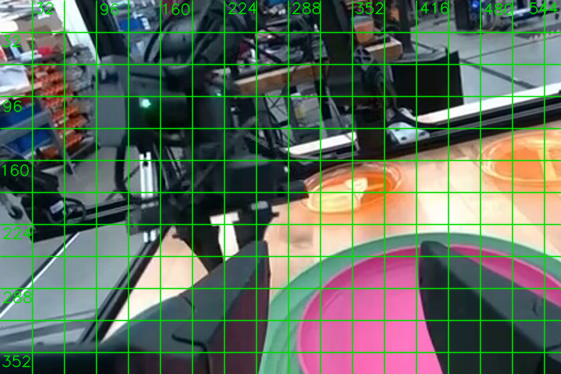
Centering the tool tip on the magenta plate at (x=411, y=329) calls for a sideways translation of 7.1 cm right.
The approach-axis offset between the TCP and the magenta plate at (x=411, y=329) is 17.1 cm.
